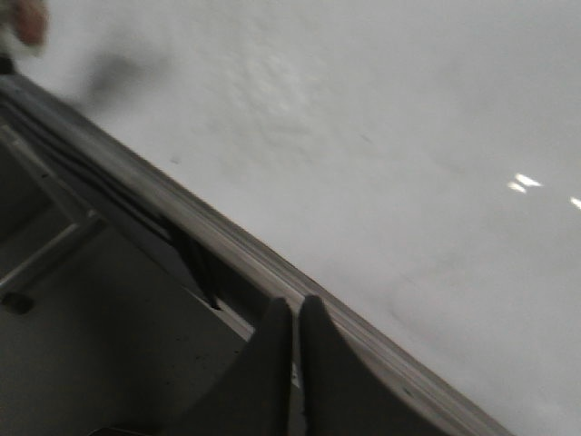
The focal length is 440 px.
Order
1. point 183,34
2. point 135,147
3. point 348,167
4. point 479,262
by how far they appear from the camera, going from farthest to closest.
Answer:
point 135,147 > point 183,34 > point 348,167 > point 479,262

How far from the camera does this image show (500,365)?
0.551ft

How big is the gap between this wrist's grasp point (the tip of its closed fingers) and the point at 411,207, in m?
0.083

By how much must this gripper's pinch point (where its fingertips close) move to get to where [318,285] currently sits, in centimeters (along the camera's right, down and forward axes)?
(1.0, 0.3, 8.6)

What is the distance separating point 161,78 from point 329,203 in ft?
0.382

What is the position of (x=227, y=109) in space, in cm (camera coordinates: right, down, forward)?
(-3.3, -4.9, 21.8)

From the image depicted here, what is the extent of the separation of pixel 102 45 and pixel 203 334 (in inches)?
31.38

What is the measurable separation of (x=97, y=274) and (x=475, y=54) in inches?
41.49

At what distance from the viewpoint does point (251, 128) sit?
212mm

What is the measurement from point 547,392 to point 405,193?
0.088 m

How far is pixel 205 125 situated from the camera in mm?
226

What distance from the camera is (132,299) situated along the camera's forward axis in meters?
1.011

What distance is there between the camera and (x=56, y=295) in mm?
1031

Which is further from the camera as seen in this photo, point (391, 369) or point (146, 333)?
point (146, 333)

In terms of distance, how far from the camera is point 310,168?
19.8 cm

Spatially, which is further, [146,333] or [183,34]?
[146,333]

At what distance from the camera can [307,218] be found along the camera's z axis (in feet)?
0.663

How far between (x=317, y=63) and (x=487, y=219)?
9.4cm

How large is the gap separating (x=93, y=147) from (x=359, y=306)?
18.7 cm

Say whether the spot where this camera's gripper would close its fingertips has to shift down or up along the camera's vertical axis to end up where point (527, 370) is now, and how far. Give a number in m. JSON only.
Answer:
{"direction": "down", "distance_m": 0.027}

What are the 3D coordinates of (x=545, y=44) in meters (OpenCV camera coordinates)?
(0.083, -0.055, 0.149)

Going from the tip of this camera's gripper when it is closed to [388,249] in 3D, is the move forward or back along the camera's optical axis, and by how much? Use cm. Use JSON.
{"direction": "forward", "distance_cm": 6.7}

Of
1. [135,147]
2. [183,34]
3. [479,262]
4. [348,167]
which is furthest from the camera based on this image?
[135,147]

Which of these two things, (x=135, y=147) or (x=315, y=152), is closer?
(x=315, y=152)

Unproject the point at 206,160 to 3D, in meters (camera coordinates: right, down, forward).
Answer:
(-0.045, -0.025, 0.229)

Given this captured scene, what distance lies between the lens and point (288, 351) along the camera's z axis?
8.6cm

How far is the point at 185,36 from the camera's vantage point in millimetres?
225
